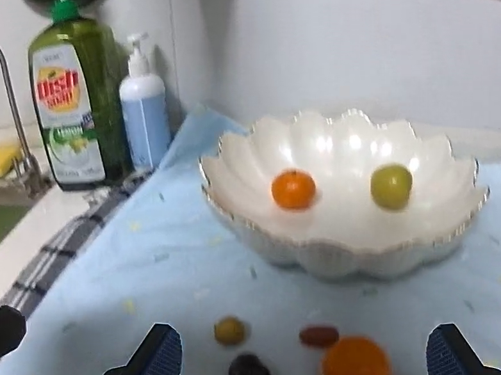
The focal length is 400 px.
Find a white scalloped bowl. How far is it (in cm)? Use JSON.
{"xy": [445, 169], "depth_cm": 42.1}
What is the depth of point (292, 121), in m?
0.489
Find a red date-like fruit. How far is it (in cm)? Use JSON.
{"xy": [318, 336], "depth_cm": 28.0}
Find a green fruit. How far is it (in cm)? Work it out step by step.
Location: (391, 189)
Endpoints: (391, 164), (391, 210)
Apparent span = 210 − 164 = 46 px
Actual span ≈ 4.9 cm
Depth = focal length × actual span ÷ apparent span = 400 × 4.9 ÷ 46 = 42.6 cm
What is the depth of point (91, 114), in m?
0.413
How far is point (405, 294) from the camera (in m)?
0.326
